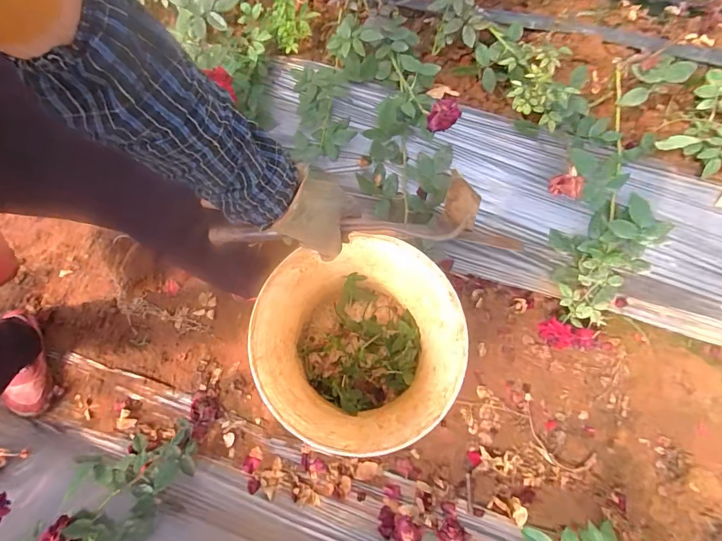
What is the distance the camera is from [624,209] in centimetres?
79.0

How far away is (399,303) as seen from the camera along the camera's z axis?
91.4cm

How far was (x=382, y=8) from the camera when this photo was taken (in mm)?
702

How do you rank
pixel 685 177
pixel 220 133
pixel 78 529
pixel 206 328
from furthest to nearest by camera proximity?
1. pixel 206 328
2. pixel 685 177
3. pixel 78 529
4. pixel 220 133

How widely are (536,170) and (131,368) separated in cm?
93.9

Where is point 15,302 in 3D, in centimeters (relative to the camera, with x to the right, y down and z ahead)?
(-81.3, 7.3, 91.0)

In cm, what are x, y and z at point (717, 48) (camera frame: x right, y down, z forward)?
(68.4, -43.2, 80.0)

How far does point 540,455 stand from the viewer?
87.3 centimetres

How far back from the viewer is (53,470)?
76.4 centimetres

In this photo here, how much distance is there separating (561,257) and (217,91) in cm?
75.3

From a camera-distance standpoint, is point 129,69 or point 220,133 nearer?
point 129,69

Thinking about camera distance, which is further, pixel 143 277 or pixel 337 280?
pixel 143 277

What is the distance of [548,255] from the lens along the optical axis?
86.9 centimetres

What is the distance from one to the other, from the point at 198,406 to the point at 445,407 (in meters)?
0.558

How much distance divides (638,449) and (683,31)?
2.753 ft

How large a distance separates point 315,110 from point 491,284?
540 millimetres

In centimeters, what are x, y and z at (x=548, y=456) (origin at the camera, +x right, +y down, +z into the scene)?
(37.5, 37.3, 87.2)

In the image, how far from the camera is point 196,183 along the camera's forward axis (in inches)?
15.12

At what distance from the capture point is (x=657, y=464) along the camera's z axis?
2.879 ft

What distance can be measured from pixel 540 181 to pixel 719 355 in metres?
0.564

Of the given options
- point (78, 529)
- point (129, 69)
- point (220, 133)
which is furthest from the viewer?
point (78, 529)

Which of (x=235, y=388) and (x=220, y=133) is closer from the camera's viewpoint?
(x=220, y=133)

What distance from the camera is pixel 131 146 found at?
31.8 centimetres
